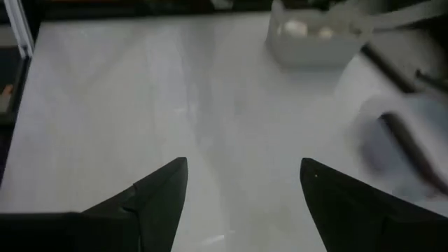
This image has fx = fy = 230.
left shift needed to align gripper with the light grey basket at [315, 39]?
No

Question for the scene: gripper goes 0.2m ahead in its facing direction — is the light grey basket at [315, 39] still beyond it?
Yes

